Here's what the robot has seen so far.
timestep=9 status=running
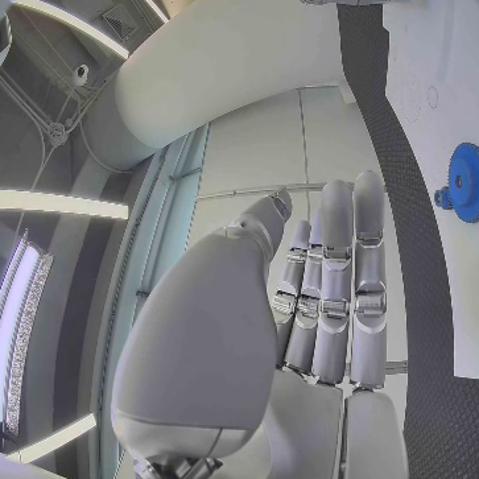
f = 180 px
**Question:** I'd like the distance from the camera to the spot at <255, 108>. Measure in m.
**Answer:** 1.49 metres

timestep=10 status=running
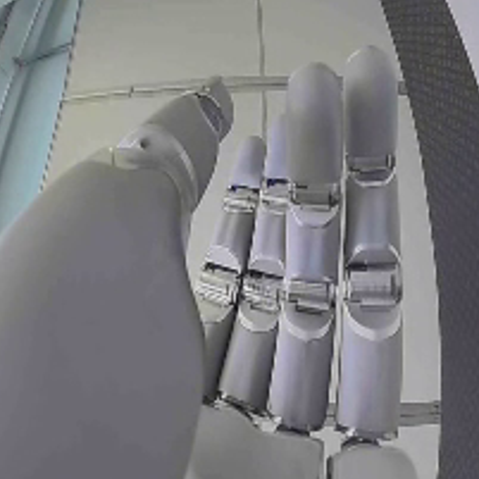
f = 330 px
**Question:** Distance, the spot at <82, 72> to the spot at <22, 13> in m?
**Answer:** 1.00 metres

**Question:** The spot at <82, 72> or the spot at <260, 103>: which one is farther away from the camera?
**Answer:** the spot at <82, 72>

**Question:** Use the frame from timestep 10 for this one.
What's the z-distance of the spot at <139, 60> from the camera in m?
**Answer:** 1.23 metres

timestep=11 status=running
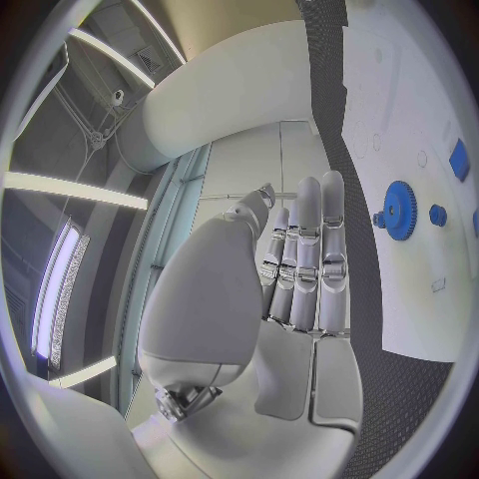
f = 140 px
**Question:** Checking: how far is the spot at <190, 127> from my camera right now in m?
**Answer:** 1.08 metres

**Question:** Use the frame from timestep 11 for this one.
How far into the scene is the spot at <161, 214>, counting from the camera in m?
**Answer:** 1.71 metres

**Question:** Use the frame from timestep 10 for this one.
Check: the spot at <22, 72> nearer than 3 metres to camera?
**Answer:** yes

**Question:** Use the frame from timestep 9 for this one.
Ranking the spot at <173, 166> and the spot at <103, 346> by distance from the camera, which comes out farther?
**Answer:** the spot at <173, 166>

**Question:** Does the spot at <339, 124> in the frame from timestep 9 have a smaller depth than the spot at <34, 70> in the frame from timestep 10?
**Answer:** yes

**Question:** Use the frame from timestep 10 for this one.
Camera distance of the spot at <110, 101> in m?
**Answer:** 1.23 metres

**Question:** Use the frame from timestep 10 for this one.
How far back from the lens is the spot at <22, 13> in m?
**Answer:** 1.64 metres

